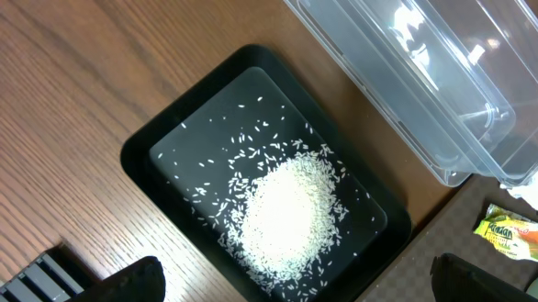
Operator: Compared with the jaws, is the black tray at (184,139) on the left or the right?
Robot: left
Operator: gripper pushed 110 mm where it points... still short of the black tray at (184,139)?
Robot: yes
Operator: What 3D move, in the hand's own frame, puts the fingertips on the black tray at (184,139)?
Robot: 122 mm left, 45 mm down, 235 mm forward
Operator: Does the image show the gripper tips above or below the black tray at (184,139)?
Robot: below
